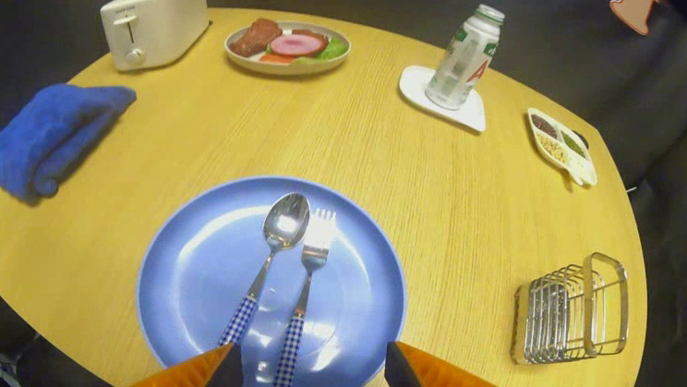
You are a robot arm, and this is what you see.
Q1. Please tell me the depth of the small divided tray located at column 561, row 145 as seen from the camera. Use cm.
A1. 43.1 centimetres

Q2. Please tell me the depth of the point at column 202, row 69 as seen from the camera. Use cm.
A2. 40.0 centimetres

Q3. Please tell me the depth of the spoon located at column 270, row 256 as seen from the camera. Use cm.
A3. 23.0 centimetres

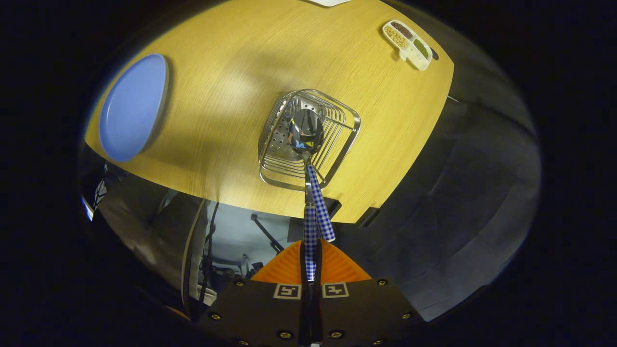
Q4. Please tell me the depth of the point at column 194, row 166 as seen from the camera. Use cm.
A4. 19.8 centimetres

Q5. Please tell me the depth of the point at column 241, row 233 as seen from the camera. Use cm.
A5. 122.7 centimetres

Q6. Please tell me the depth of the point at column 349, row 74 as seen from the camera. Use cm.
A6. 19.2 centimetres

